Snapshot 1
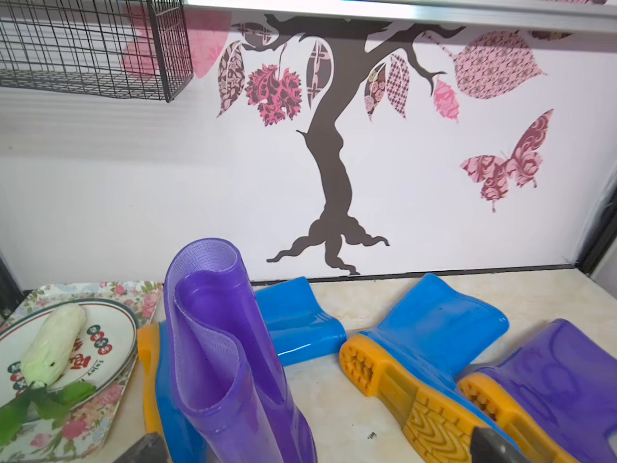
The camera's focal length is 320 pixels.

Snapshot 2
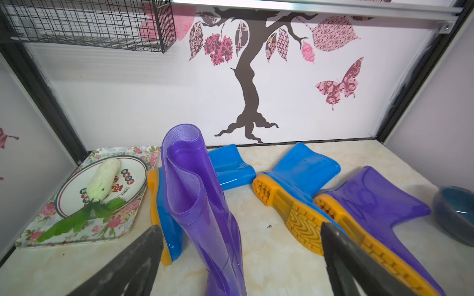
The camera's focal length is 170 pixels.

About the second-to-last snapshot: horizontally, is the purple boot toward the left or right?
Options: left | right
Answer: right
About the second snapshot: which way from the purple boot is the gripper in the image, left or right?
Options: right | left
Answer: left
